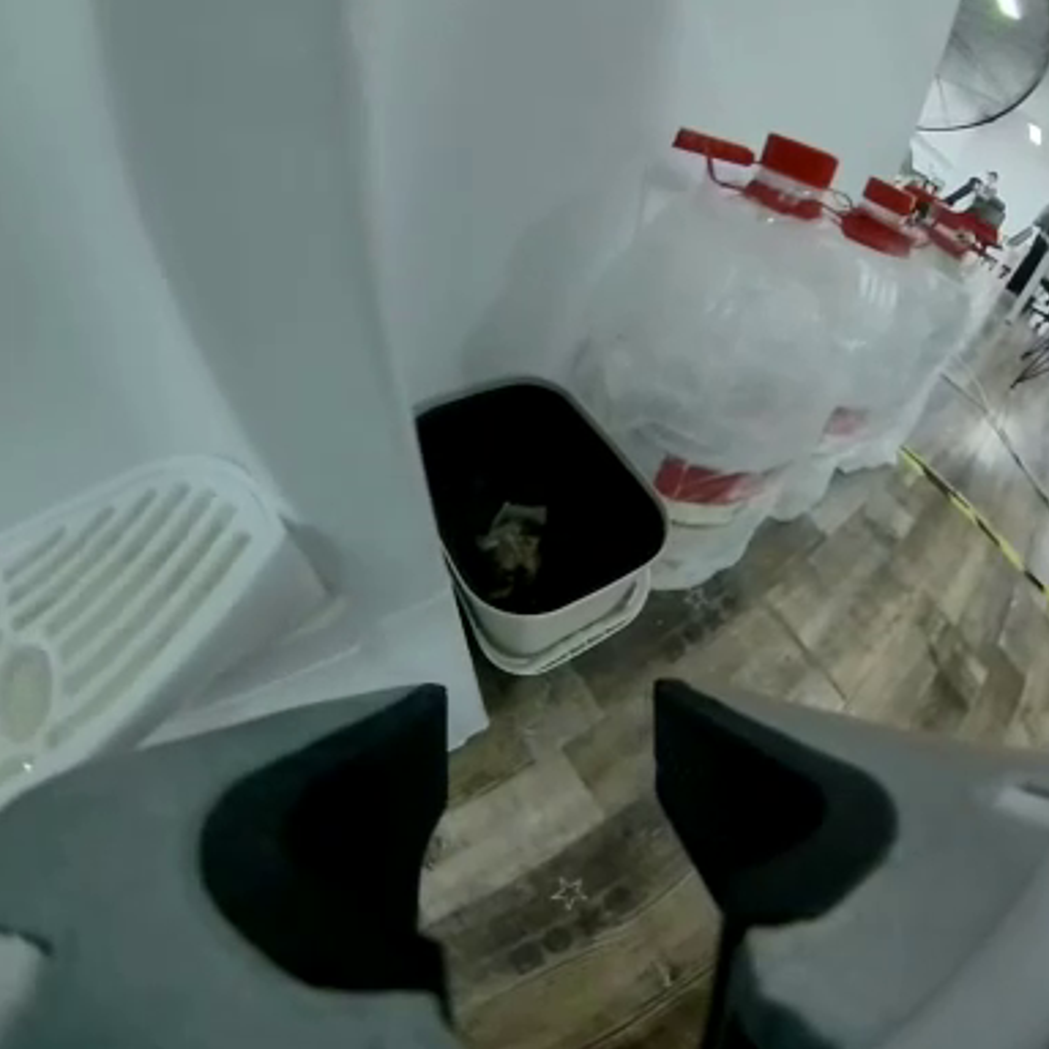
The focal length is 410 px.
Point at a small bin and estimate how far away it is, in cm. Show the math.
Position in the image: (550, 528)
Edges: (501, 384), (593, 641)
Apparent size = √((593 - 501)² + (641 - 384)²) = 273 px
True size ≈ 30.2 cm
Distance = focal length × true size / apparent size = 410 × 30.2 / 273 = 45.4 cm
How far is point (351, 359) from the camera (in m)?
0.058
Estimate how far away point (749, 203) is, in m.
0.275
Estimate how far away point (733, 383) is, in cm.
27.9
